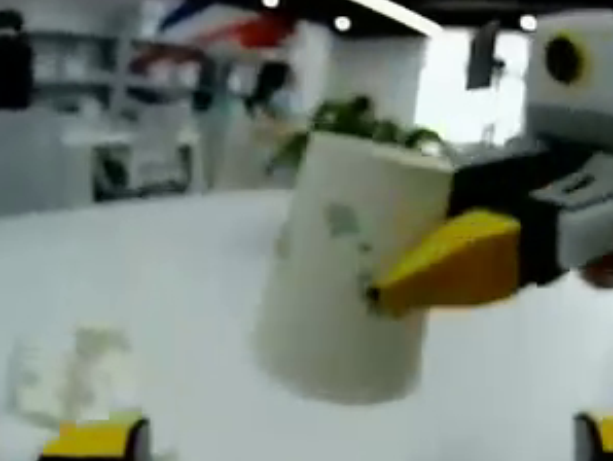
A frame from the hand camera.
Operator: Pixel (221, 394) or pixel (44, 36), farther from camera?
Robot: Pixel (44, 36).
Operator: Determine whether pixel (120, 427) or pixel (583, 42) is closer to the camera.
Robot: Pixel (120, 427).
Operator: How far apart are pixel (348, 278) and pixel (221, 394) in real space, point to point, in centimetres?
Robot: Roughly 34.5 cm.
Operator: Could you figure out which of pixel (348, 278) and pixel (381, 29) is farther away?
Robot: Pixel (381, 29).
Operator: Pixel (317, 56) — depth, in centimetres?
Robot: Roughly 628.4 cm.
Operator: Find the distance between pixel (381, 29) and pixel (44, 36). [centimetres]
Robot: Roughly 445.8 cm.
